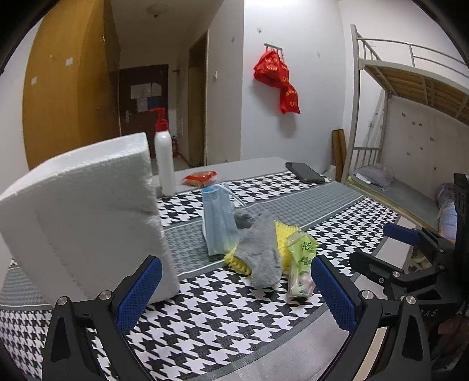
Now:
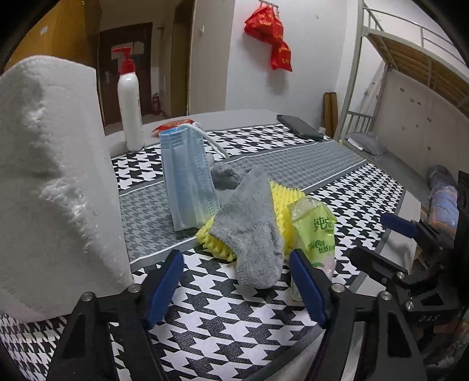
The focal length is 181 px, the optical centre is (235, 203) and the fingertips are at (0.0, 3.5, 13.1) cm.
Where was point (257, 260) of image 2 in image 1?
[264, 270]
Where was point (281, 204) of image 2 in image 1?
[283, 237]
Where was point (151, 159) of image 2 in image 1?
[184, 204]
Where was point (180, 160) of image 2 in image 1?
[215, 209]
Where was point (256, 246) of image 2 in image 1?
[264, 262]
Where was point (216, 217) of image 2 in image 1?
[238, 246]
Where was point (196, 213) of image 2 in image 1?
[224, 244]
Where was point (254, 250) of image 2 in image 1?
[262, 264]
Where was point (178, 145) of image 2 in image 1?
[214, 199]
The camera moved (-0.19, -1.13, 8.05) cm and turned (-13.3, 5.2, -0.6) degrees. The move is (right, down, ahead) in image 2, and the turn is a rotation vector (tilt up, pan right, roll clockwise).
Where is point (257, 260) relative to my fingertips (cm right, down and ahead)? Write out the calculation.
Same point in image 1: (264, 270)
Lens distortion: too large to triangulate
Estimated depth ≈ 12.0 cm
Right of the camera = (x − centre x) × depth / focal length = (257 − 235) × 12.0 / 181 = 1.5 cm
Down from the camera = (y − centre y) × depth / focal length = (260 − 203) × 12.0 / 181 = 3.8 cm
From the fingertips = (right, down, depth) − fingertips = (1.5, 3.8, 12.0) − (0.0, 3.5, 13.1) = (1.5, 0.3, -1.1) cm
Between the fingers? yes
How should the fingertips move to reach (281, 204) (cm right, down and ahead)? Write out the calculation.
Same point in image 1: (283, 237)
Lens distortion: too large to triangulate
Estimated depth ≈ 17.3 cm
Right of the camera = (x − centre x) × depth / focal length = (281 − 235) × 17.3 / 181 = 4.4 cm
Down from the camera = (y − centre y) × depth / focal length = (204 − 203) × 17.3 / 181 = 0.1 cm
From the fingertips = (right, down, depth) − fingertips = (4.4, 0.1, 17.3) − (0.0, 3.5, 13.1) = (4.4, -3.4, 4.2) cm
Between the fingers? no
